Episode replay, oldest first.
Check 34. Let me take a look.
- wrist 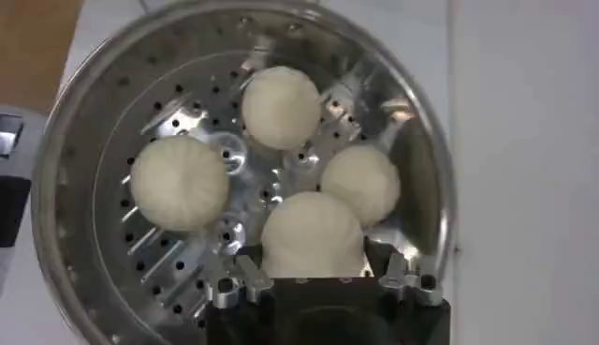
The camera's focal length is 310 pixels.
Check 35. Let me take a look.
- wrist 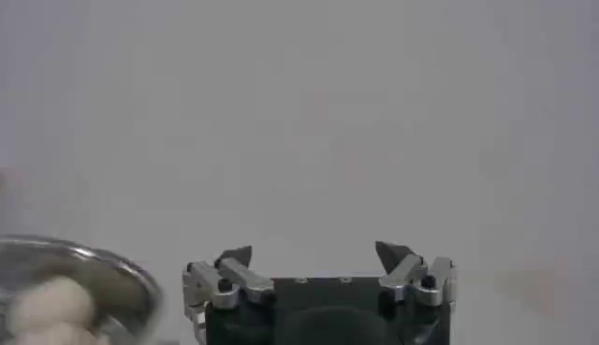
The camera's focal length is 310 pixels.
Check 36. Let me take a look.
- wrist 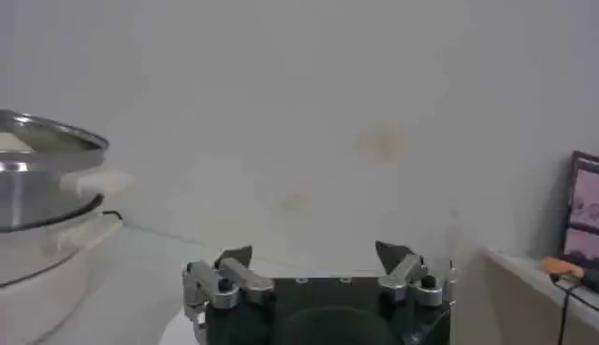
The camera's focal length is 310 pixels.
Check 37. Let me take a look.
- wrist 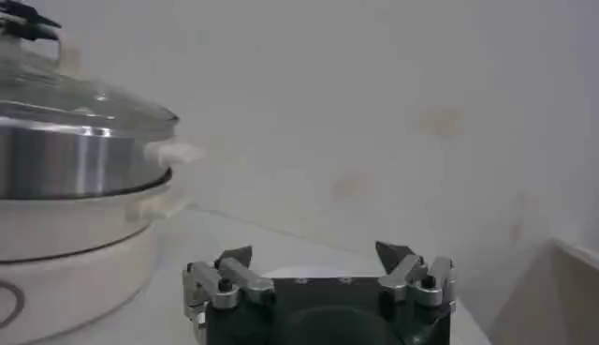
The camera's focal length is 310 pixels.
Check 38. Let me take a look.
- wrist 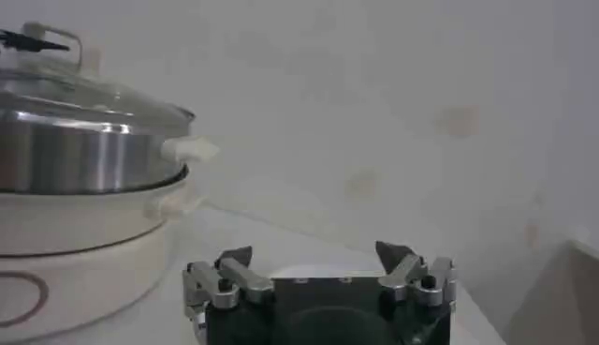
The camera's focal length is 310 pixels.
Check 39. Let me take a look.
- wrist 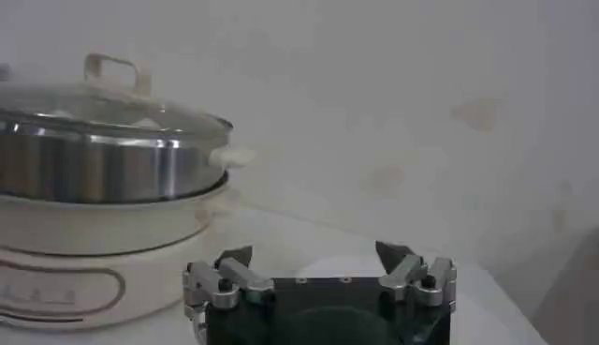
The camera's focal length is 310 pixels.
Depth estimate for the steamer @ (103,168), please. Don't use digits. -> two hundred eighty-four millimetres
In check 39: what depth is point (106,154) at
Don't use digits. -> two hundred eighty-two millimetres
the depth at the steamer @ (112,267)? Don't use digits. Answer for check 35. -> three hundred sixty-eight millimetres
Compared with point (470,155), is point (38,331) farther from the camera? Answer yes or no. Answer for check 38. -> no
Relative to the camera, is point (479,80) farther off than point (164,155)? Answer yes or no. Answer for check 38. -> yes
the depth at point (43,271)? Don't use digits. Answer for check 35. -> three hundred seventy-nine millimetres
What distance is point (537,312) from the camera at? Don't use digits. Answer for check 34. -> four hundred seventy-six millimetres
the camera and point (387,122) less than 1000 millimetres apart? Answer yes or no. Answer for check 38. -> yes
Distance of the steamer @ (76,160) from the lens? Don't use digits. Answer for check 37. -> two hundred sixty-five millimetres
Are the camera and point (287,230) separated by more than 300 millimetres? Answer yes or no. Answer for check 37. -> yes
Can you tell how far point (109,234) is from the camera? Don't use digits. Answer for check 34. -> two hundred forty millimetres
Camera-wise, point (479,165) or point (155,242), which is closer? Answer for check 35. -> point (479,165)
